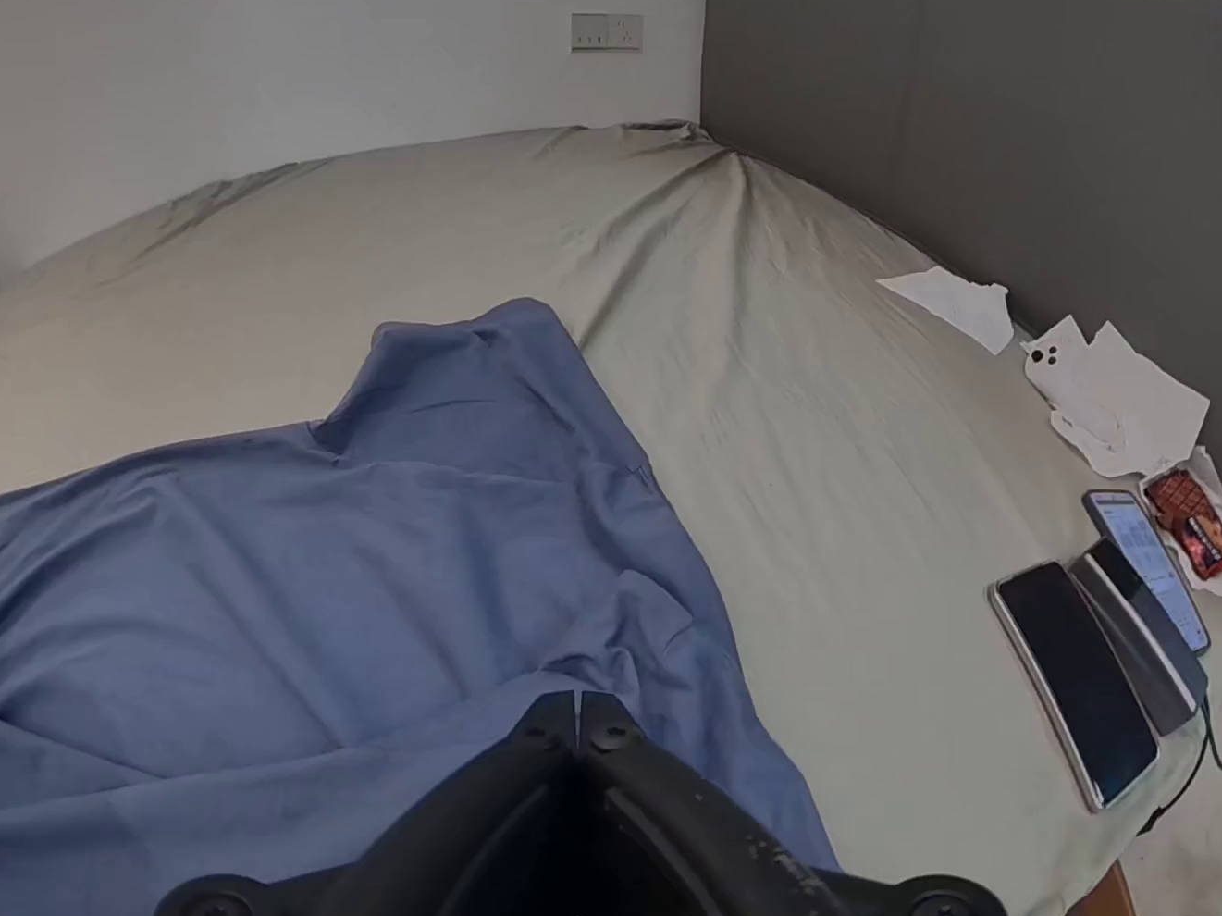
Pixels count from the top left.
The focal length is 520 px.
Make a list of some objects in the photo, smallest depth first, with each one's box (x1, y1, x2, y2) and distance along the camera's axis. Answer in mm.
- white paper: [877, 266, 1014, 354]; 481 mm
- white wall socket: [570, 12, 643, 50]; 968 mm

